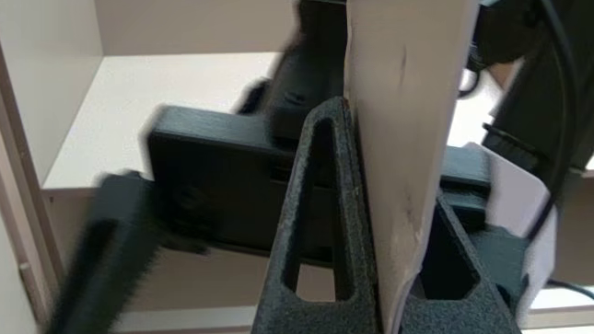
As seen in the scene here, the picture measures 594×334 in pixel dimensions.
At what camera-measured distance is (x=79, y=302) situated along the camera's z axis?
0.164 meters

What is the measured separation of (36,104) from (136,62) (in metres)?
0.371

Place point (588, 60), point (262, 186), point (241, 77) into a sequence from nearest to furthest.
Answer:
point (262, 186), point (588, 60), point (241, 77)

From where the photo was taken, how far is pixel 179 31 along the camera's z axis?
1240 mm

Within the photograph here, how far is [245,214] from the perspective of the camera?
0.202 m

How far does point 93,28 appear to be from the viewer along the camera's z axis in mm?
1183

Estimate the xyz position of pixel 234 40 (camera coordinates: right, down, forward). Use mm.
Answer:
(-133, -269, 1261)

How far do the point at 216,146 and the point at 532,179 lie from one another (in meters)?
0.247

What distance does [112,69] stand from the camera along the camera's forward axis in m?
1.204

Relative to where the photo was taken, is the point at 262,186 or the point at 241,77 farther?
the point at 241,77

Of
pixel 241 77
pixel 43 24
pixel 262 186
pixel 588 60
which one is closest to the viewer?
pixel 262 186

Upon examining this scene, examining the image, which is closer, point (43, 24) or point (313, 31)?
point (313, 31)

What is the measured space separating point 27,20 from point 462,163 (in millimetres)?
827

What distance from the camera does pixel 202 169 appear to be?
0.196m

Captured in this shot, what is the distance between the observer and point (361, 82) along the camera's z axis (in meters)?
0.124

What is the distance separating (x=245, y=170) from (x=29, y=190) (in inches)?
31.68

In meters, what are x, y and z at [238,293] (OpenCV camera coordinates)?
(-0.112, 0.239, 1.149)

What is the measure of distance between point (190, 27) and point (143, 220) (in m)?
1.108

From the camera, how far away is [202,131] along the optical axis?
192 mm

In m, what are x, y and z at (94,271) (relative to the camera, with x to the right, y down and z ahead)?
(-0.058, 0.030, 0.171)

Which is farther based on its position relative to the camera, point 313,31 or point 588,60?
point 588,60

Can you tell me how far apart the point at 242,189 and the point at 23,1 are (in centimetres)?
78.1

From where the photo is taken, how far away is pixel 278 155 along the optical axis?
0.611 feet
